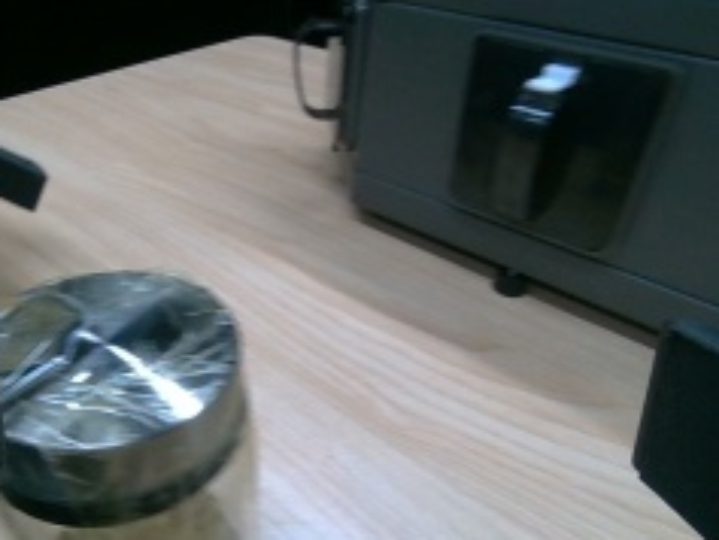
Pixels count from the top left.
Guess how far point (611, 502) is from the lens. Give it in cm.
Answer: 22.0 centimeters
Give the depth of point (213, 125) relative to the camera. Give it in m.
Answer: 0.479 meters
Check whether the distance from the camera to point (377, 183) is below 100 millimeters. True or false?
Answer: False
